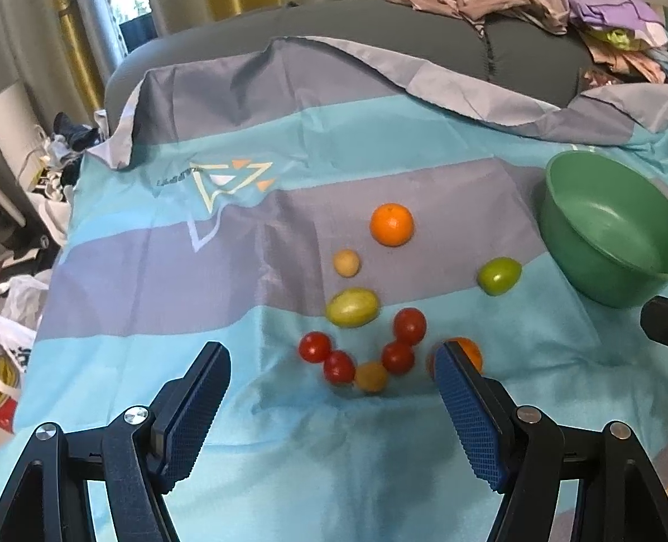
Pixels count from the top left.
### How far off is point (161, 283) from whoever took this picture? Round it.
36 centimetres

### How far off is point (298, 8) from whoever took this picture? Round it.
52 centimetres

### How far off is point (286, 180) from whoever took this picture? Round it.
41 centimetres

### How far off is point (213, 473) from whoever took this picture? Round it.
21 centimetres

